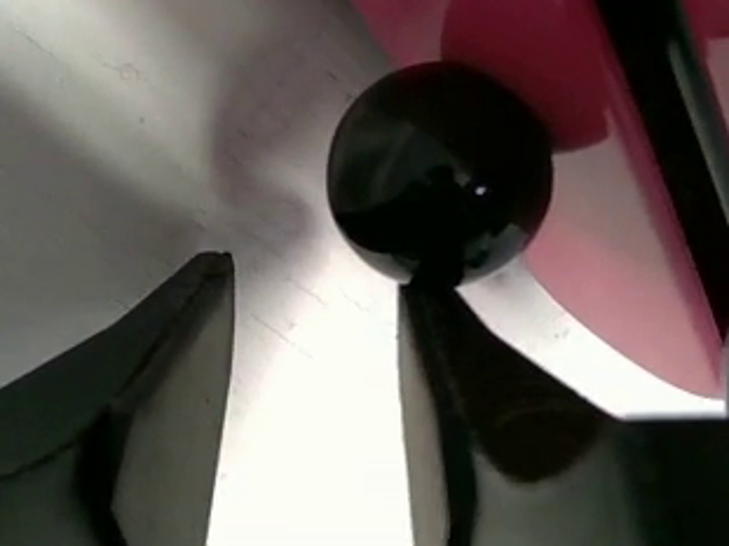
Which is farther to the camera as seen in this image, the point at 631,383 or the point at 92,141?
the point at 631,383

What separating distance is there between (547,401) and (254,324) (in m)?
0.09

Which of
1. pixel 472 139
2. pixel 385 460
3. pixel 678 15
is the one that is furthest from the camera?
pixel 385 460

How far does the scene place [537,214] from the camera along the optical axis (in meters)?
0.12

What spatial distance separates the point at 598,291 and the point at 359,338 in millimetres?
59

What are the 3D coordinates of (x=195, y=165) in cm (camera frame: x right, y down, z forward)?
(-2.7, -1.7, 14.4)

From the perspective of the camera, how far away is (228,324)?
15.2 centimetres

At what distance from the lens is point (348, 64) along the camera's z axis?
15.3cm

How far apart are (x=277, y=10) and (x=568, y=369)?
0.491 feet

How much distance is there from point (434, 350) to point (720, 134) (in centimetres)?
3.9

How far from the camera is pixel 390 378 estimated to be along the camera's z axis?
0.20 meters

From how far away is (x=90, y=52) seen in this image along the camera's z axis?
123 mm

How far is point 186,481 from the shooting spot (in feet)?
0.41

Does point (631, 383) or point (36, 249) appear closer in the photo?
point (36, 249)

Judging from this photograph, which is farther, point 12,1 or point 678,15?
point 12,1

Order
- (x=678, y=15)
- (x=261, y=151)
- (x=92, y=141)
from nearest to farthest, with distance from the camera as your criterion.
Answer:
(x=678, y=15)
(x=92, y=141)
(x=261, y=151)

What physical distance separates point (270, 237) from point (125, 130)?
0.123 feet

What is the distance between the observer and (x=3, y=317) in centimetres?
13.5

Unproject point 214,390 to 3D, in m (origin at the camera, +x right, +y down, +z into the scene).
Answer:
(-0.023, 0.018, 0.144)

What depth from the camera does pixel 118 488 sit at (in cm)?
8.8

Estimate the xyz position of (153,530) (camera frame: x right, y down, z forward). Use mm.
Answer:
(-24, 28, 105)

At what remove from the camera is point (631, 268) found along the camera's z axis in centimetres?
13.1
